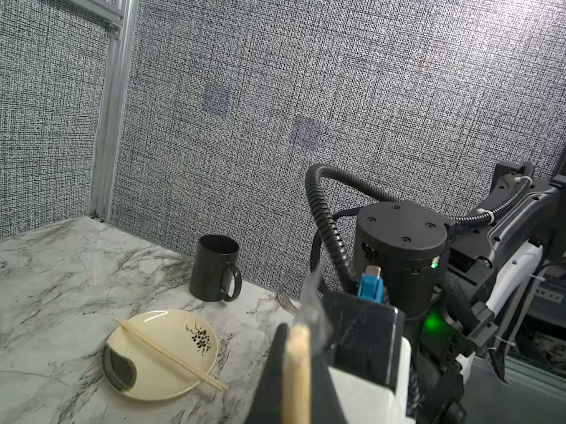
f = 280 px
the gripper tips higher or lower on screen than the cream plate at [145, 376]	higher
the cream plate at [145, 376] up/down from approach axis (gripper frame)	down 0.268 m
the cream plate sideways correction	left 0.176 m
